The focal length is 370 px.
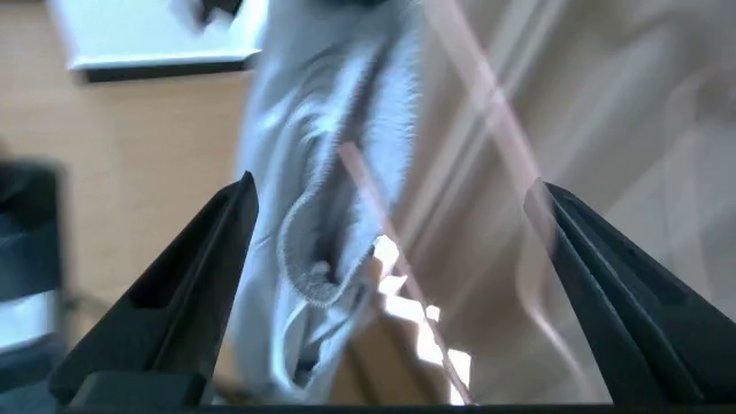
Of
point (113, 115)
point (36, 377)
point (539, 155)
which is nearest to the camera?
point (36, 377)

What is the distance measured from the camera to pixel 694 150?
472 mm

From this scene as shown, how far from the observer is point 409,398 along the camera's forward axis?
1.003 meters

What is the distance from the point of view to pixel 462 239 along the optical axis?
89.9 cm

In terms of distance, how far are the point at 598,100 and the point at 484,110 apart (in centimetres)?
21.3

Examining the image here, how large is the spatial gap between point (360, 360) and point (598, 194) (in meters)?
0.735

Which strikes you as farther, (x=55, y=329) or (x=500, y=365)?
(x=500, y=365)

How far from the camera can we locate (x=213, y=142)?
4.889 feet

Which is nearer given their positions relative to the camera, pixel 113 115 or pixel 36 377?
pixel 36 377

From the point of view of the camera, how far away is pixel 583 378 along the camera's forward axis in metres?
0.757

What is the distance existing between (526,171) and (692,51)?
0.298 metres

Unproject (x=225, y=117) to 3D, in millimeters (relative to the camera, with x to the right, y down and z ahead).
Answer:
(-599, -386, 1595)

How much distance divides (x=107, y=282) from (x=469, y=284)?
1.027m

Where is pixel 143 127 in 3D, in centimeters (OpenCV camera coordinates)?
(-89.6, -32.4, 148.7)

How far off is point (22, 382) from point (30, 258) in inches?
5.12

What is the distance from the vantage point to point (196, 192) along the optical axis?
4.340ft

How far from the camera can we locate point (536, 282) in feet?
2.500

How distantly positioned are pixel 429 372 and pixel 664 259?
68.0 centimetres

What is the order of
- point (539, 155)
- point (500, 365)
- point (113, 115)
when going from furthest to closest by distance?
1. point (113, 115)
2. point (500, 365)
3. point (539, 155)

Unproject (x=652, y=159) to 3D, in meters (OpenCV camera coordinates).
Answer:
(0.403, -0.067, 0.511)

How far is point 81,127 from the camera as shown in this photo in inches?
56.34

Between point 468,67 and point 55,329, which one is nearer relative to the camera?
point 55,329

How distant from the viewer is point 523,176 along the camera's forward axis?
70.4 centimetres
